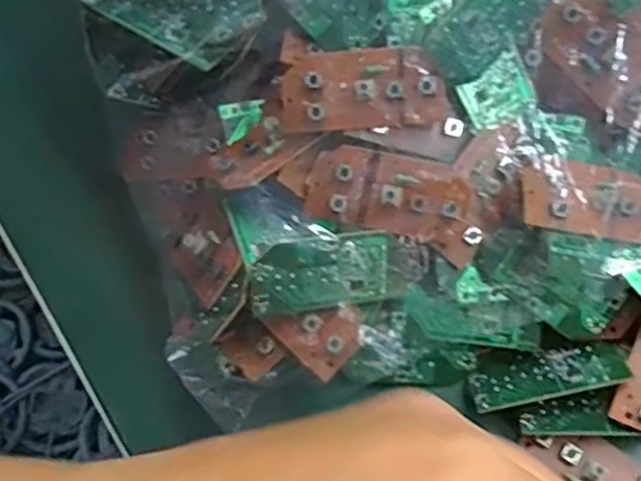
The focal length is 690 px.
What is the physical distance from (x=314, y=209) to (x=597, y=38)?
0.409ft

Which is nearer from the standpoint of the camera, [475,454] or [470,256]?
[475,454]

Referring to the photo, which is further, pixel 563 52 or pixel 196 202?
pixel 196 202

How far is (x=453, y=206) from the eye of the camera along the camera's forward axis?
25.3cm

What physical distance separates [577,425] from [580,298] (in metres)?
0.049

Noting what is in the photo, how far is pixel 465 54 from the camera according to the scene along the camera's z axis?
0.255 m

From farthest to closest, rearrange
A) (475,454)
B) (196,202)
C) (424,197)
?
(196,202) → (424,197) → (475,454)

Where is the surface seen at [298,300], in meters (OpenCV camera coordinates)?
(-0.008, 0.023, 0.261)

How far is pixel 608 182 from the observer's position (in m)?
0.258

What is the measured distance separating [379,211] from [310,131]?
0.040m

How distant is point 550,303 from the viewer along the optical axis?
0.268 metres

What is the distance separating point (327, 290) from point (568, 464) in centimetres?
11.7

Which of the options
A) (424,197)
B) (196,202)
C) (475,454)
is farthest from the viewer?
(196,202)

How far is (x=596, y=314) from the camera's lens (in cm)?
27.0

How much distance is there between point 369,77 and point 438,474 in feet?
0.555

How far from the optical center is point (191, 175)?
307 mm

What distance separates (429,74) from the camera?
0.252 m

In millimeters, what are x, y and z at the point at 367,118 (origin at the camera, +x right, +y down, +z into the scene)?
(18, -46, 259)

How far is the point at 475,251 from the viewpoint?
0.877 ft

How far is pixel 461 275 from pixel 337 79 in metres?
0.089

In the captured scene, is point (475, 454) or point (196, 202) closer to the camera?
point (475, 454)

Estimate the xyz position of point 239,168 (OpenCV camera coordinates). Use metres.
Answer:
(-0.031, -0.028, 0.272)

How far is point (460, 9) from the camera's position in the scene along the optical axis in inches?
9.72
